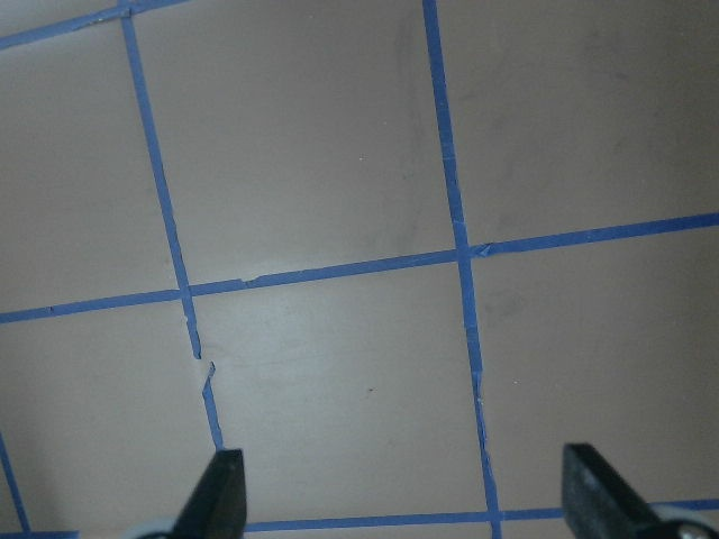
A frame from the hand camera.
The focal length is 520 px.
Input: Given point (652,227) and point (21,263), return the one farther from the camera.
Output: Point (21,263), by depth.
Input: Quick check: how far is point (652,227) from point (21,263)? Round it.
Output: It's about 0.55 m.
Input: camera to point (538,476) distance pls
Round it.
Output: Close to 0.45 m.
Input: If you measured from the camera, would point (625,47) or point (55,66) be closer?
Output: point (625,47)
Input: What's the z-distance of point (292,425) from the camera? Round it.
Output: The depth is 0.48 m.
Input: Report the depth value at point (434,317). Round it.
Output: About 0.44 m from the camera.
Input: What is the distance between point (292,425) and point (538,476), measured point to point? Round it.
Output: approx 0.22 m
